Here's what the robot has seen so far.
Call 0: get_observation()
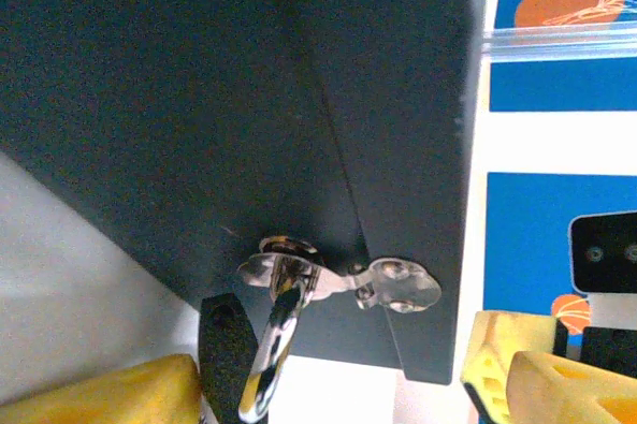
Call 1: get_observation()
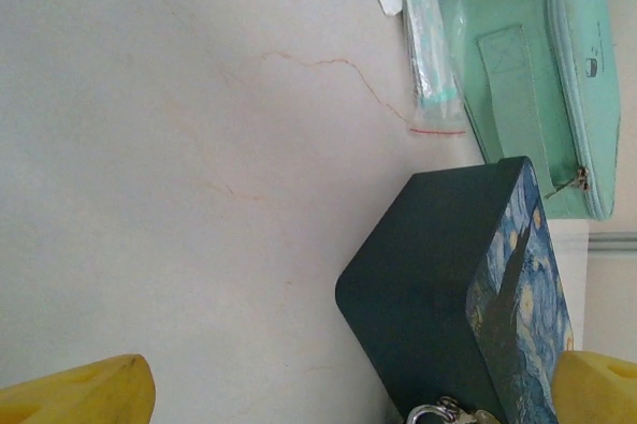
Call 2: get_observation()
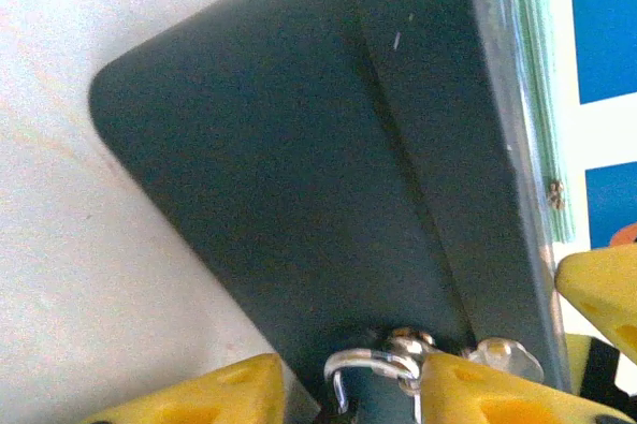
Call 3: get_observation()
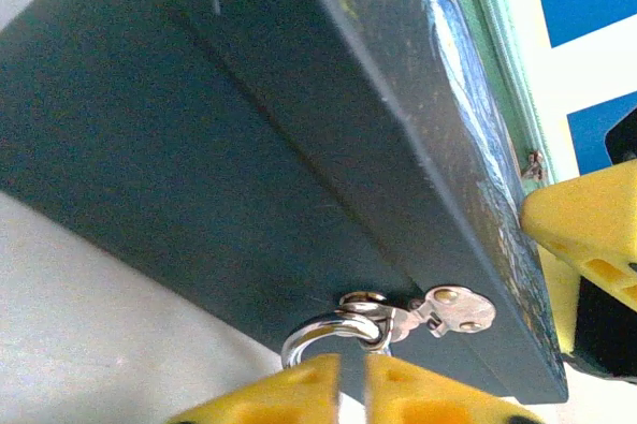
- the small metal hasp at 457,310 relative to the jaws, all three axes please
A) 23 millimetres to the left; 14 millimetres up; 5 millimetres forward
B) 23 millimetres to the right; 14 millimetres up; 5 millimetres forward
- B
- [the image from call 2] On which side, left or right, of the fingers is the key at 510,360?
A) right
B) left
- A
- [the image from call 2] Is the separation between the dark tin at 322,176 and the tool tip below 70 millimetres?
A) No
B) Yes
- B
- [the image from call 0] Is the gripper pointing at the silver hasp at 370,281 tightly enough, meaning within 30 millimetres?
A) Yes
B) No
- A
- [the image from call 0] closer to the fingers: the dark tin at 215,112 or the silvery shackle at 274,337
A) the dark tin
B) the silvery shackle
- B
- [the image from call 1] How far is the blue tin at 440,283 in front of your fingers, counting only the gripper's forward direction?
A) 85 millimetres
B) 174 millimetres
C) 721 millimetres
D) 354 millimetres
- A
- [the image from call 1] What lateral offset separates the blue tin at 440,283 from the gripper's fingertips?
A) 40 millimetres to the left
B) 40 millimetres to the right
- B
